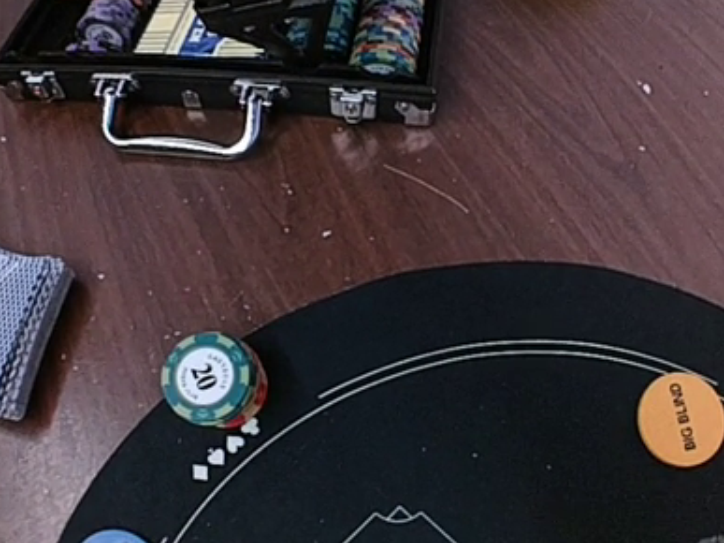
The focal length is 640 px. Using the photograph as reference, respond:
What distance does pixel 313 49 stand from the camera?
1.090 feet

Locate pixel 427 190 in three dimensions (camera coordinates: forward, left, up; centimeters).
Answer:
(34.8, -3.6, 4.5)

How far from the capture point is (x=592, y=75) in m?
0.390

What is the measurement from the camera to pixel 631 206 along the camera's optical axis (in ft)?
1.121

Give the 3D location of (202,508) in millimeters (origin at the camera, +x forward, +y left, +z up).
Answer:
(271, 73, -107)

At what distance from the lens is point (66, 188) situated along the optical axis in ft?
1.168

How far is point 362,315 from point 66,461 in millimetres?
166

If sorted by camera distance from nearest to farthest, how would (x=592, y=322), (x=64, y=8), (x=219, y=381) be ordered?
(x=219, y=381) < (x=592, y=322) < (x=64, y=8)

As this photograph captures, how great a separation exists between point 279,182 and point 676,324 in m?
0.230

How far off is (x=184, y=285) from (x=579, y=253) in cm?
21.0

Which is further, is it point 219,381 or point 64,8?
point 64,8

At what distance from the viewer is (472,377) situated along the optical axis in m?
0.297

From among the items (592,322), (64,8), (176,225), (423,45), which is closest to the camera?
(592,322)

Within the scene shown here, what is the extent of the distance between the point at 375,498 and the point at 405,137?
20.3cm

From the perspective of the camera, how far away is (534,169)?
354 mm

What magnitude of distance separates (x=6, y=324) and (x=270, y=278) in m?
0.141

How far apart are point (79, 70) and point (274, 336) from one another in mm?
210

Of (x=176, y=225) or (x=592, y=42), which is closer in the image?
(x=176, y=225)

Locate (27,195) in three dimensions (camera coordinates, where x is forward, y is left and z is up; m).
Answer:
(0.354, 0.207, 0.045)

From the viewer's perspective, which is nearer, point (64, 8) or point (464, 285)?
point (464, 285)

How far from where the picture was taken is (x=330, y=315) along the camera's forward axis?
0.313 meters

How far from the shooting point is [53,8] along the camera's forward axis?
403 millimetres

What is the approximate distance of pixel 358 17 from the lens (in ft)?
1.232
